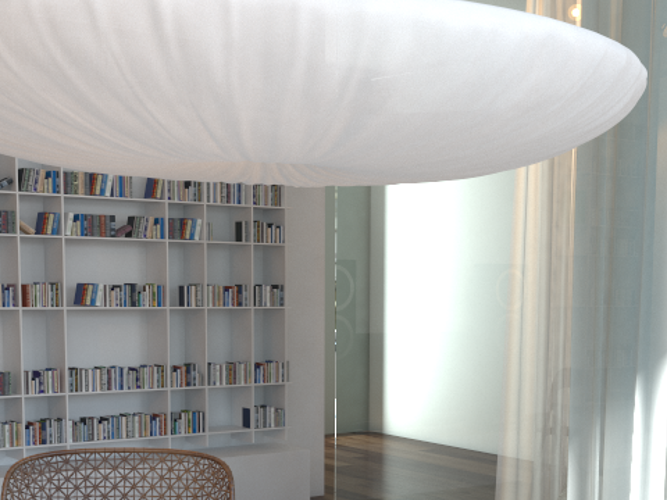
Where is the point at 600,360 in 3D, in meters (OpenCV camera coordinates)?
(0.72, 0.29, 3.25)

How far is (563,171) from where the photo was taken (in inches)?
134

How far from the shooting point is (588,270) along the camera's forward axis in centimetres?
330

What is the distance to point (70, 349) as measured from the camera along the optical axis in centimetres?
613

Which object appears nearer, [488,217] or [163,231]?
[488,217]

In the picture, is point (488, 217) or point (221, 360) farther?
point (221, 360)

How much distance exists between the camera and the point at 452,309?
379cm

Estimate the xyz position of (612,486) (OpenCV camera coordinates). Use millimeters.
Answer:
(744, 629, 3197)

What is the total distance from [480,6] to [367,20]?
183 millimetres

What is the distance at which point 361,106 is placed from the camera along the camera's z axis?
1.90m

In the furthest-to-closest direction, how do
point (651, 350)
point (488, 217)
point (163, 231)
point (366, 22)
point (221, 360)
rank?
point (221, 360)
point (163, 231)
point (488, 217)
point (651, 350)
point (366, 22)

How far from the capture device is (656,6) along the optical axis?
3.14 meters

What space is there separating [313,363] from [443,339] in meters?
3.13

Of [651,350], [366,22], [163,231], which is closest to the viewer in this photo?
[366,22]

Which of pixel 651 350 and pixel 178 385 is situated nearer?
pixel 651 350

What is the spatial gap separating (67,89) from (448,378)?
213 cm

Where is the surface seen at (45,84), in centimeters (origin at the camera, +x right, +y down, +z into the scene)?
(-41, -23, 190)

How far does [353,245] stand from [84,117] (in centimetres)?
231

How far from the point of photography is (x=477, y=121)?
2.00m

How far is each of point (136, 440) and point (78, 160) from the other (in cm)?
420

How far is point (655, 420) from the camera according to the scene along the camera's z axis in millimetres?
3079

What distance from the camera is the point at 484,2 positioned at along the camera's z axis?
3.70 meters

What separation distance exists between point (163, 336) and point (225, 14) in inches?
180
